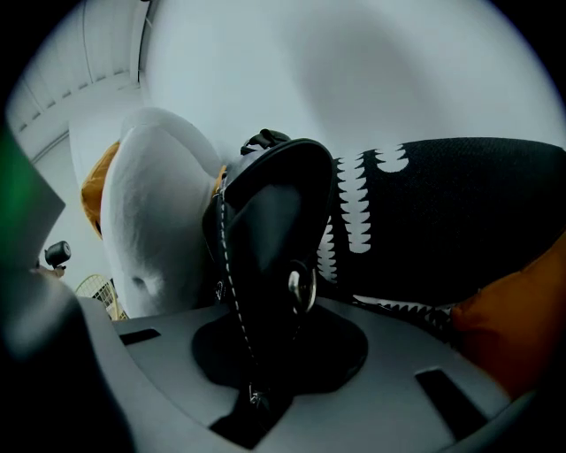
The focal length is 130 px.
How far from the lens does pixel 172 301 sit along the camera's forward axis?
0.704 ft

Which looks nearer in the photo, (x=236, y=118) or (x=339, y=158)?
(x=339, y=158)

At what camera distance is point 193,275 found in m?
0.25

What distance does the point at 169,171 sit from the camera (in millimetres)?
185

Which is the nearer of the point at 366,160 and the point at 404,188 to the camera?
the point at 404,188

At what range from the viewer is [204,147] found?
31.1cm

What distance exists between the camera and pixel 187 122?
9.79 inches

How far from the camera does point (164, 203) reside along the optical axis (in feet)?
0.59

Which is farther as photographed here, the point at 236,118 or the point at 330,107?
the point at 236,118

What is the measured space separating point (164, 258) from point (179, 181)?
14.5 centimetres

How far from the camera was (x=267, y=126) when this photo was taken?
277 millimetres

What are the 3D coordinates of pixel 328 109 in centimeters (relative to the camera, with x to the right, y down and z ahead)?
(8.2, -21.3, 19.1)

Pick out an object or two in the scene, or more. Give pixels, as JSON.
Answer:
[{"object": "backpack", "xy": [270, 231]}]

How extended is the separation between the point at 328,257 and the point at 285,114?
1.035 ft

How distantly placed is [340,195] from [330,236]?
76 mm

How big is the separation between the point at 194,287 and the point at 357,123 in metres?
0.47

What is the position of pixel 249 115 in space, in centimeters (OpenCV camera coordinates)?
(-8.8, -28.7, 28.3)

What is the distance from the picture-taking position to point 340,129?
20.2cm
